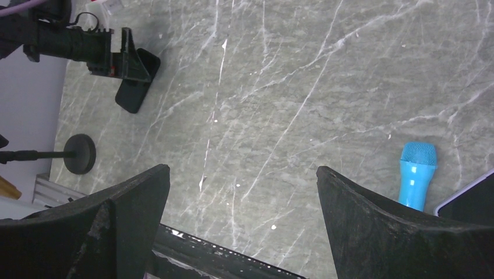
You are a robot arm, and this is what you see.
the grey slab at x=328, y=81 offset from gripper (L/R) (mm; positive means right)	+144
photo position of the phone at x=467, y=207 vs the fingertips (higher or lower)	lower
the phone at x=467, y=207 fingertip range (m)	0.40
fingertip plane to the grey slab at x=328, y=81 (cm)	29
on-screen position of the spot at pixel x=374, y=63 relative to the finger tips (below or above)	above
